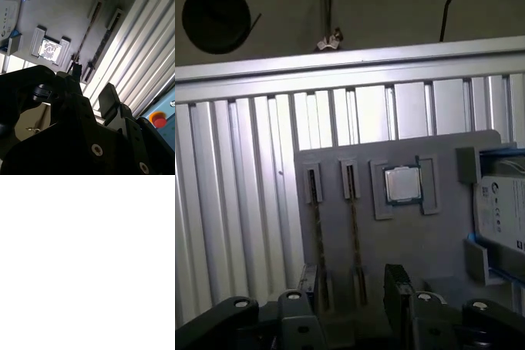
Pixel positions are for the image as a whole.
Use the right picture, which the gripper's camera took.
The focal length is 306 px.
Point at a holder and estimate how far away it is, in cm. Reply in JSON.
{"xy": [418, 247], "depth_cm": 30.7}
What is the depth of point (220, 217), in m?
0.31
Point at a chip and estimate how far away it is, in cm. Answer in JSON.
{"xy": [403, 186], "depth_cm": 29.2}
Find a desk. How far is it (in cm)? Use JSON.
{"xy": [234, 186], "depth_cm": 30.9}
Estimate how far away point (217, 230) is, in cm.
31.2
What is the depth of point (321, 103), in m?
0.31
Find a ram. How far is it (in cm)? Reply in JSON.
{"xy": [353, 232], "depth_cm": 30.5}
